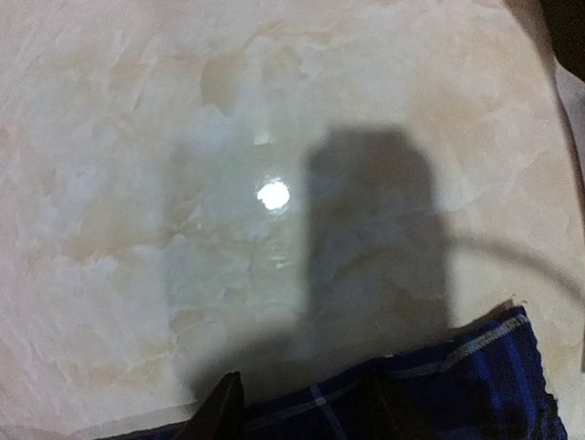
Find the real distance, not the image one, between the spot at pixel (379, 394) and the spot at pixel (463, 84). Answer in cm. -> 9.5
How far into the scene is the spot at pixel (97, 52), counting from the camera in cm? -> 9.6
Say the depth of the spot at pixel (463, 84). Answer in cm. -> 8.7
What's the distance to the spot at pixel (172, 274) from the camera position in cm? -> 9.8
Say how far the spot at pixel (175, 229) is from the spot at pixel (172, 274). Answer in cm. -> 1.4
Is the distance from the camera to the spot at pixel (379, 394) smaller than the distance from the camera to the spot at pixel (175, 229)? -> Yes.
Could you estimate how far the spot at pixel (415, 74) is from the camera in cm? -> 8.8
